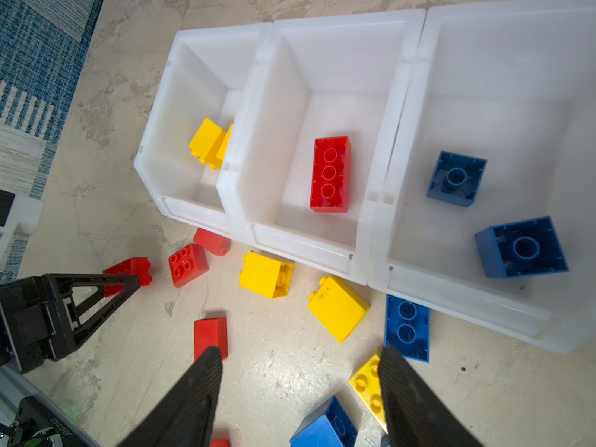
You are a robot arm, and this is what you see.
gripper-closest of the blue brick located at column 407, row 334 and the blue lego located at column 519, row 247: The blue brick.
lateral correction for the red lego located at column 327, row 197: 1 inch to the right.
forward reach from the fingertips to the red lego located at column 327, row 197: 6 inches.
the yellow lego located at column 338, row 306 sideways correction: 1 inch to the right.
